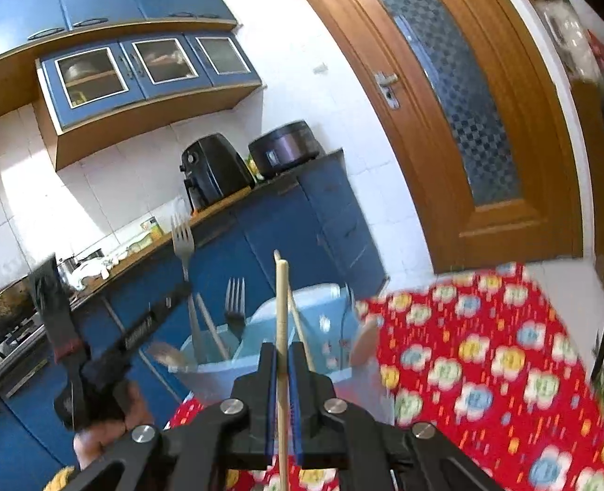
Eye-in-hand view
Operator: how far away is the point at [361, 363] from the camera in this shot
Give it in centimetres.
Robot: Around 18.7 cm.
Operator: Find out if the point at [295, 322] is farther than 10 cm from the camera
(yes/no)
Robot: Yes
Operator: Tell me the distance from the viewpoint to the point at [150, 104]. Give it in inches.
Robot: I'd estimate 37.0 in.
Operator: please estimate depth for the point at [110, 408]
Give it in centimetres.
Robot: 15.9 cm, roughly.
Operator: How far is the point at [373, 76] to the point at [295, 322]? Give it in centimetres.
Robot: Looks like 127.1 cm.
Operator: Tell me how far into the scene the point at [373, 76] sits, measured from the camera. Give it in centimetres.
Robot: The point at [373, 76] sits about 113.0 cm away.
